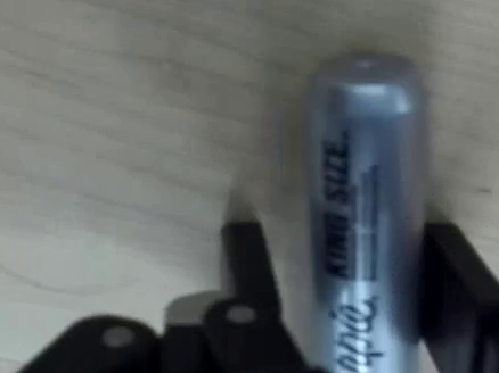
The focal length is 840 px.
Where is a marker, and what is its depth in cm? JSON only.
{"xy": [366, 88], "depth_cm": 14.3}
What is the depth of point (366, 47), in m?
0.151
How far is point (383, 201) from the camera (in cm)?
15.1
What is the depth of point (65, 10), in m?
0.147
